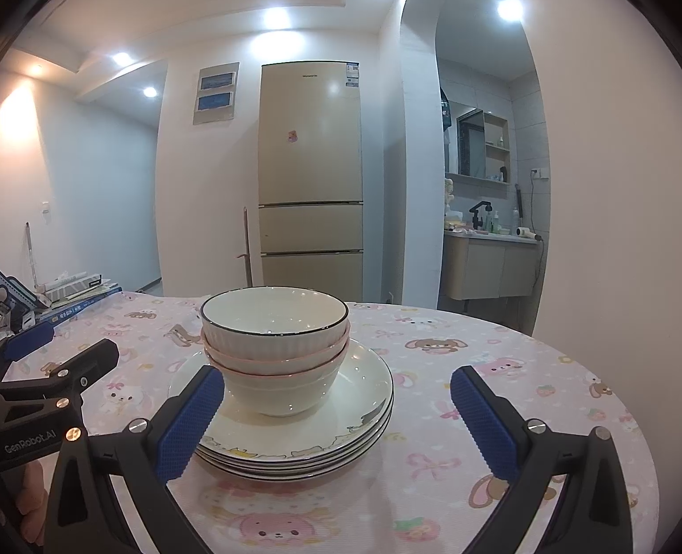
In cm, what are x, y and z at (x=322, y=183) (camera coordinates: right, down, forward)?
(-9.1, -45.6, 128.0)

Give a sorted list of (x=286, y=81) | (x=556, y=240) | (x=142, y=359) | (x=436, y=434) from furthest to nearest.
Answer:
(x=286, y=81) → (x=556, y=240) → (x=142, y=359) → (x=436, y=434)

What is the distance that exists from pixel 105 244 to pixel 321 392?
321.9cm

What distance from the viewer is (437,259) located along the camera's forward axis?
1507 mm

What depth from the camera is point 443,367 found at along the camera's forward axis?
322 mm

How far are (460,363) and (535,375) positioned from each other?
11.2 cm

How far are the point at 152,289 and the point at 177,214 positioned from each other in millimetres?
2151

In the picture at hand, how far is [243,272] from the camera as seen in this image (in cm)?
174.8

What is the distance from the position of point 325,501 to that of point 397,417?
0.115m

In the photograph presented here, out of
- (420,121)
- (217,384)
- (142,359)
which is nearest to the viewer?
(217,384)

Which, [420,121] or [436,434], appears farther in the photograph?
[420,121]

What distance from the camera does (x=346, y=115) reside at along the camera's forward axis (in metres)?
1.207

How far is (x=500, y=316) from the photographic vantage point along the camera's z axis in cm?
213.0

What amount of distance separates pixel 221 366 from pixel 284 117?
1.345 meters

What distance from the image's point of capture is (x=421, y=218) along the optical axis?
1.444 meters

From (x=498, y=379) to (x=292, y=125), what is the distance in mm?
1339

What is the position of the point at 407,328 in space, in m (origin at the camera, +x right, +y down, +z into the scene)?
(0.114, 0.087, 0.452)

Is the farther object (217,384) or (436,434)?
(436,434)

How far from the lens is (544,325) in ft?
1.614

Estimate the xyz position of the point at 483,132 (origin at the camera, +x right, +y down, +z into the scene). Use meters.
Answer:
(1.127, -1.161, 1.734)

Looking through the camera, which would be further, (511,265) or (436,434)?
(511,265)

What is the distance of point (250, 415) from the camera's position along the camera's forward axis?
19.8 centimetres

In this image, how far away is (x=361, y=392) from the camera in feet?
0.780
